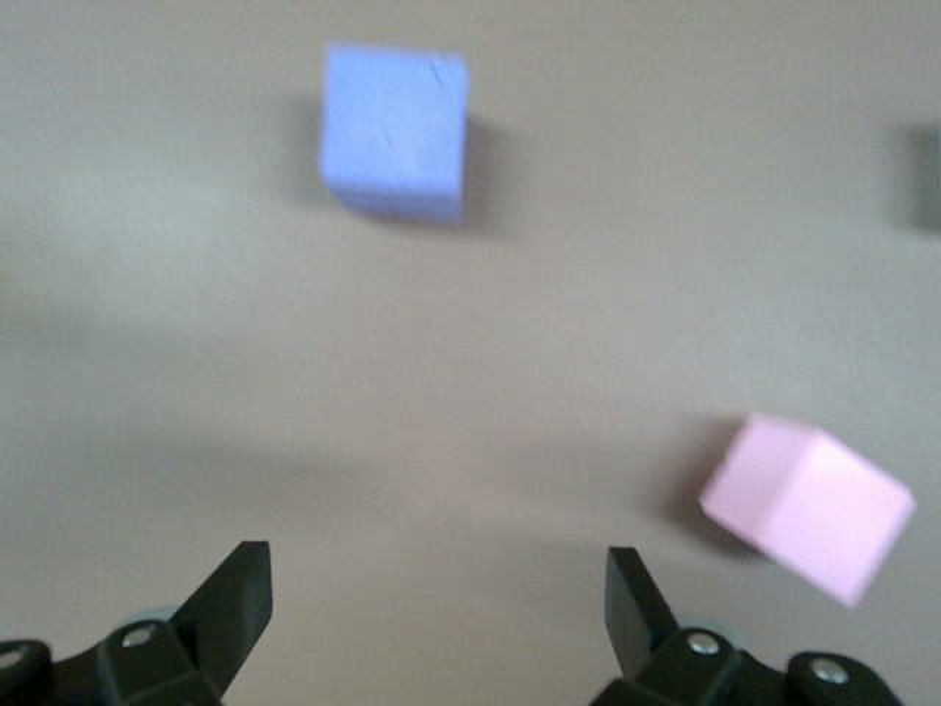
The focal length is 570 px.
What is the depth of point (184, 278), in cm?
31.0
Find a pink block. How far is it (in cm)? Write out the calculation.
Position in the image: (791, 491)
Edges: (773, 558), (844, 445)
Apparent size = √((844 - 773)² + (558 - 445)²) = 133 px
Actual size ≈ 6.4 cm
Depth = focal length · actual size / apparent size = 570 · 6.4 / 133 = 27.4 cm
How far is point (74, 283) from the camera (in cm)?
30.6
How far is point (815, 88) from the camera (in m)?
0.327
